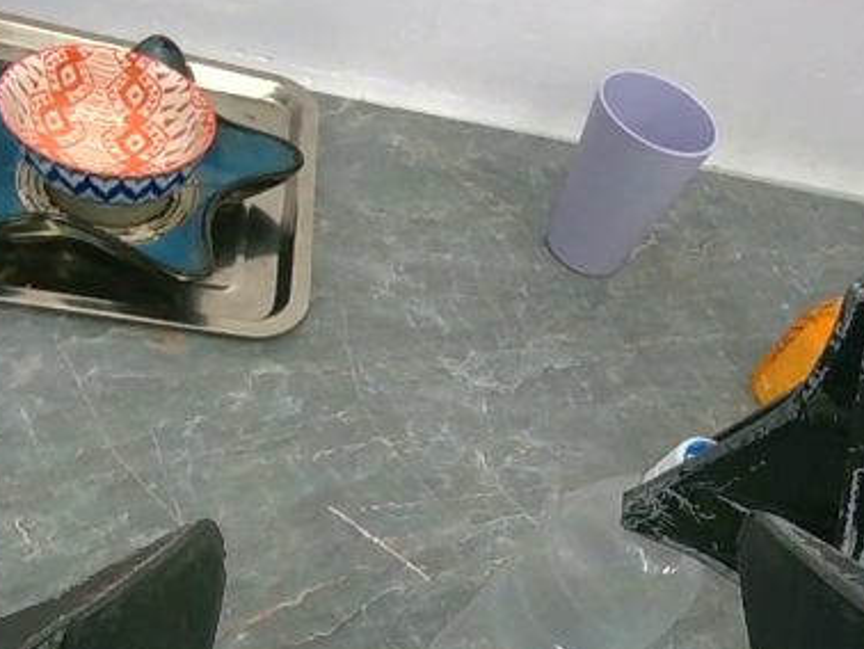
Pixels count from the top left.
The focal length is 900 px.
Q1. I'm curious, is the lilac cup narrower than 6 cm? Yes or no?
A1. No

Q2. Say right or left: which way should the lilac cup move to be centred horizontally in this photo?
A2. Left

